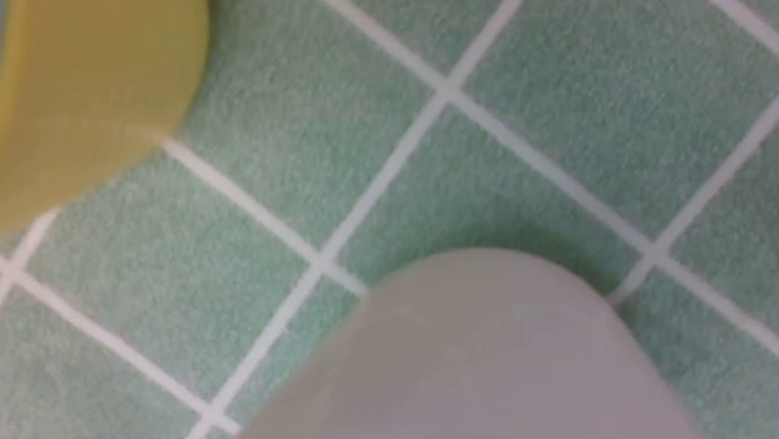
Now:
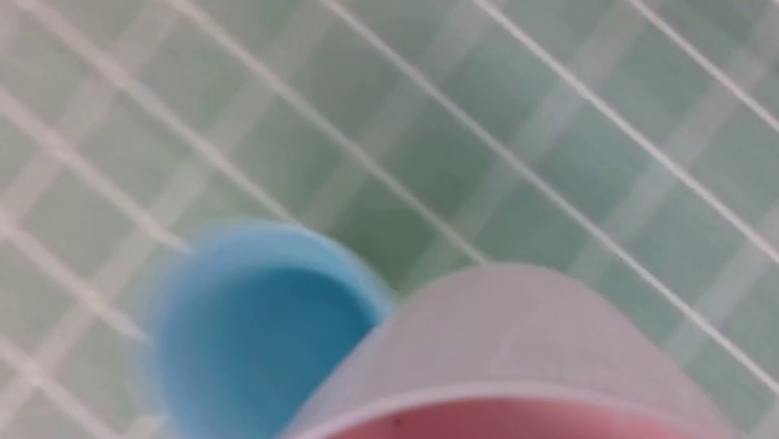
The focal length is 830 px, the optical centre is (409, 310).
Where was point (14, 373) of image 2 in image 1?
out of view
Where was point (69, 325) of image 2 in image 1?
out of view
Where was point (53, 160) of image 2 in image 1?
out of view
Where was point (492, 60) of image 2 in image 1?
out of view
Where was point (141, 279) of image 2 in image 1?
out of view
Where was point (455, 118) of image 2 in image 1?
out of view
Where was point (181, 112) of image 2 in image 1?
out of view
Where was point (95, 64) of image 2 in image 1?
out of view
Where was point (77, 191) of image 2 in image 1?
out of view
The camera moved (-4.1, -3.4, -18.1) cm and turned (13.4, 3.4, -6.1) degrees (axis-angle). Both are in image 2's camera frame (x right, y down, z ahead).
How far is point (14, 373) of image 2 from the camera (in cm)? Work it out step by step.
Match in image 1: out of view, so can't triangulate
Estimated depth ~ 36.4 cm
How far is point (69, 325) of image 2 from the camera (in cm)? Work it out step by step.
Match in image 1: out of view, so can't triangulate
Estimated depth ~ 36.4 cm
